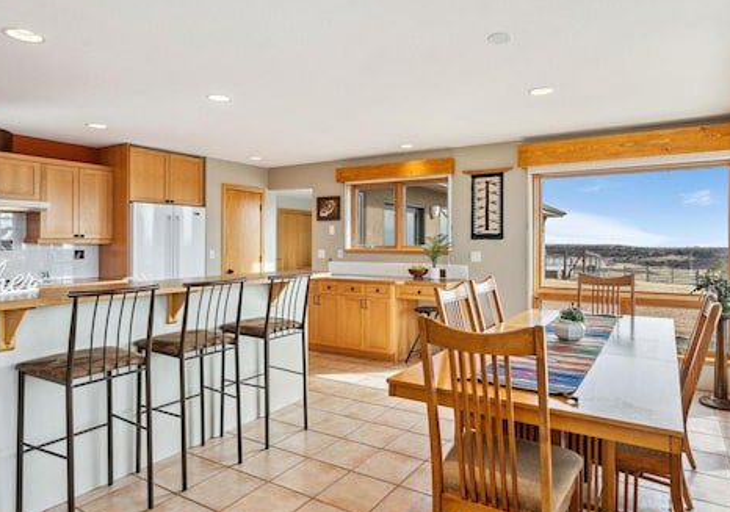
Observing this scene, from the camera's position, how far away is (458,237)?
5.18 m

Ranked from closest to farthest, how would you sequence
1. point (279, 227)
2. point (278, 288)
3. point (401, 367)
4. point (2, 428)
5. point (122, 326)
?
point (2, 428)
point (122, 326)
point (278, 288)
point (401, 367)
point (279, 227)

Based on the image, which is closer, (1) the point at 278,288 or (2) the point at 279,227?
(1) the point at 278,288

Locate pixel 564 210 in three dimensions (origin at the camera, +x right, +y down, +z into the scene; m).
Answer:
(2.01, -0.46, 4.65)

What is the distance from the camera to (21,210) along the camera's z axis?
4.92 meters

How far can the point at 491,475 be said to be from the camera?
5.06ft

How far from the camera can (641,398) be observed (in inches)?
61.8

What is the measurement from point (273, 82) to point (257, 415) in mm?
2333

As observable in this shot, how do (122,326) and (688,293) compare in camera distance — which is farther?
(688,293)

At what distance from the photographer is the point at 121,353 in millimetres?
2438

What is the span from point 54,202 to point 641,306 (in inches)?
221

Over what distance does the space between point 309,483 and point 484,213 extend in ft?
10.8

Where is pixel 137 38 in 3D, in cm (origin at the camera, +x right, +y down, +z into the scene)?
(-117, -114, 264)

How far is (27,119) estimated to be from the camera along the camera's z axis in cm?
436

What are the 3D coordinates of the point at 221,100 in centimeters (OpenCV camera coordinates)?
(-106, -116, 373)

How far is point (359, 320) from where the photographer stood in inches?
208

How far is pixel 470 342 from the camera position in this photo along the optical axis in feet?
4.70

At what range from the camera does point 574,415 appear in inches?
57.7

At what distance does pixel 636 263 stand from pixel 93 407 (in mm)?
4347

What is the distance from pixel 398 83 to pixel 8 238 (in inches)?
165

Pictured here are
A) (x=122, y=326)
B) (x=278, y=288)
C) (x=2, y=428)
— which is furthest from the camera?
(x=278, y=288)

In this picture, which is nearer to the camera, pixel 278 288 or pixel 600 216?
pixel 278 288

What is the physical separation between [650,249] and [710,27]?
243 cm
